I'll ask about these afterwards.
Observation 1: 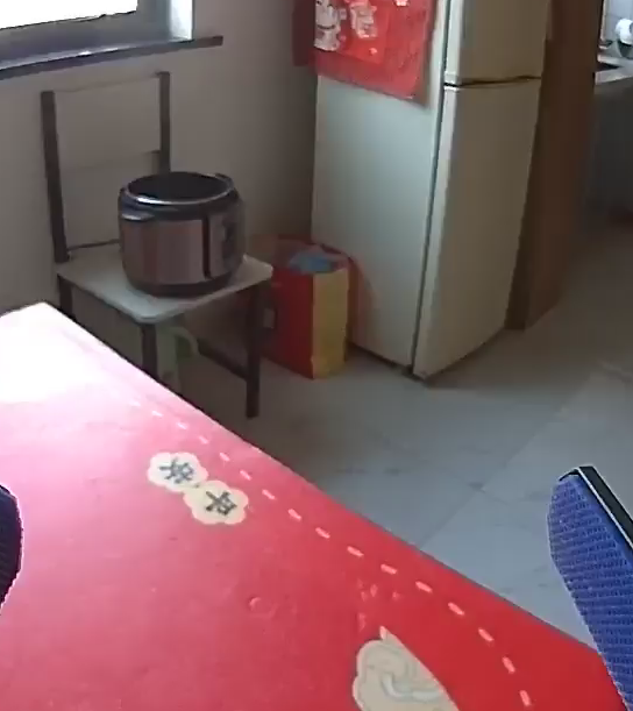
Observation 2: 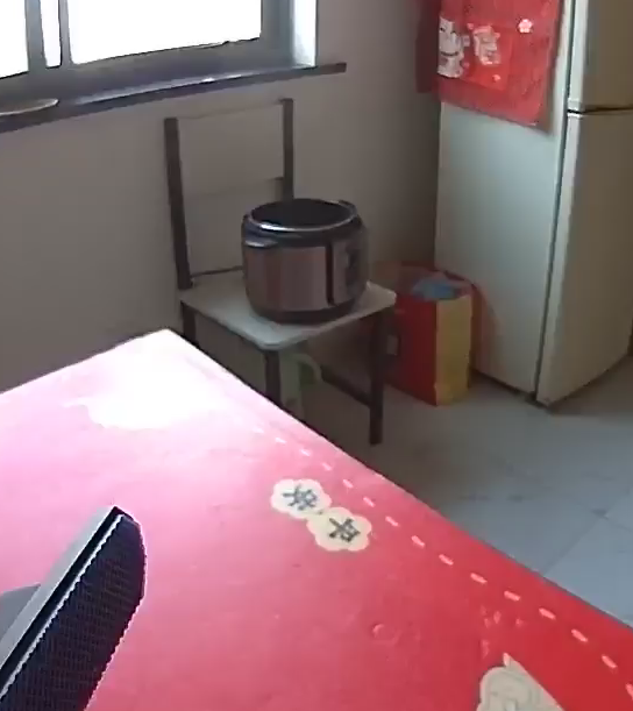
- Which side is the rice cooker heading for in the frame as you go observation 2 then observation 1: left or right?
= left
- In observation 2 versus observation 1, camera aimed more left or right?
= left
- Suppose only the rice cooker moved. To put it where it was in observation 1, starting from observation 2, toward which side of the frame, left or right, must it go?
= left
